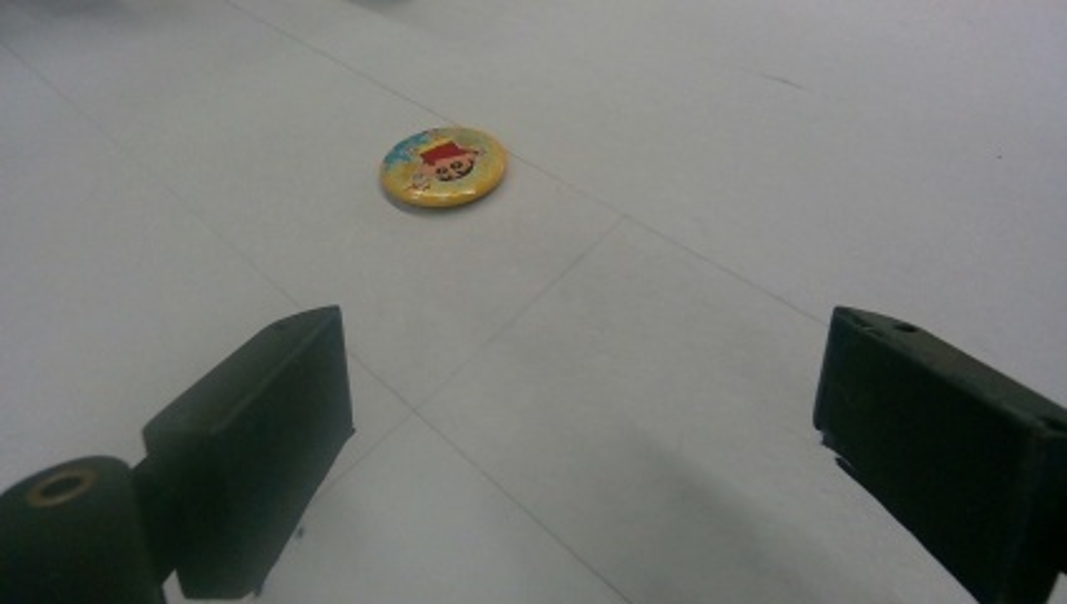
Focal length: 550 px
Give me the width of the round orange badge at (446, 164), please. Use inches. 1.7
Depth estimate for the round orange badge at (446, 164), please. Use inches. 7.4
